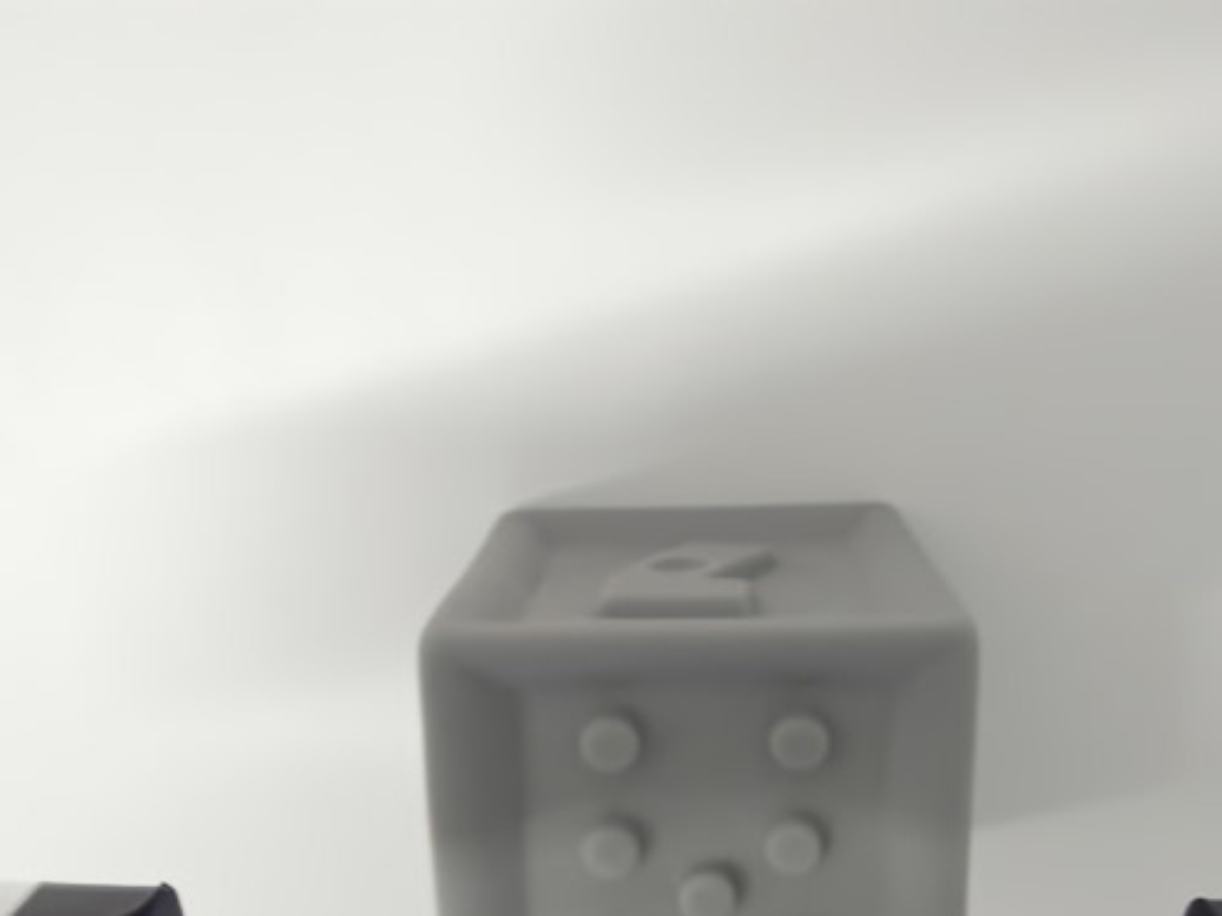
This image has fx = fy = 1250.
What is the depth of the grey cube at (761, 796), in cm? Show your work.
Physical span ≈ 5.4 cm
Opposite edges: (430, 796), (968, 796)
Span in pixels = 968 - 430 = 538 px
Depth = focal length · physical span / span in pixels = 1250 · 5.4 / 538 = 12.5 cm
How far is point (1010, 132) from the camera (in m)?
0.155
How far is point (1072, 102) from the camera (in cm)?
15.4
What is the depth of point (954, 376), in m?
0.164
